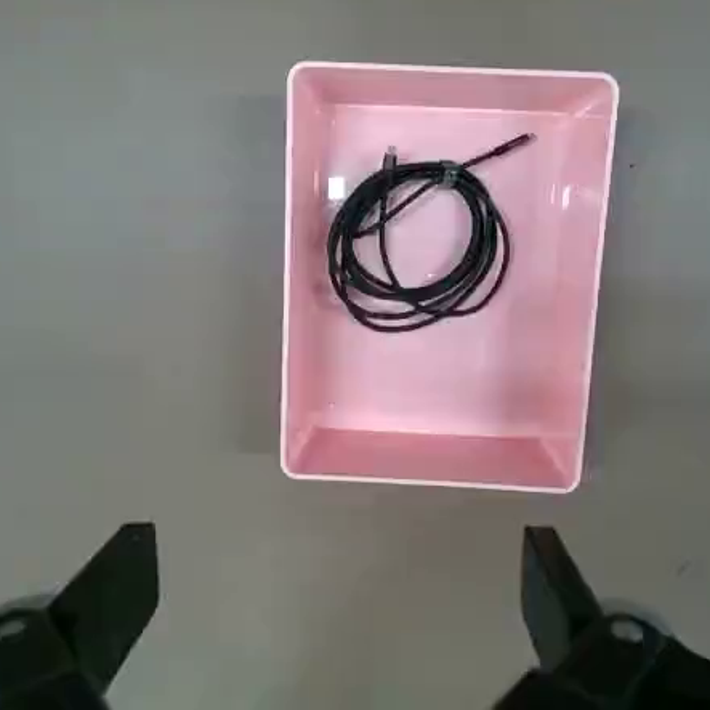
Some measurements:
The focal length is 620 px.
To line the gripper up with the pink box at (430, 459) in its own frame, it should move 4.9 cm right and 10.8 cm down.
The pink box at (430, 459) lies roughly 39.9 cm from the fingertips.
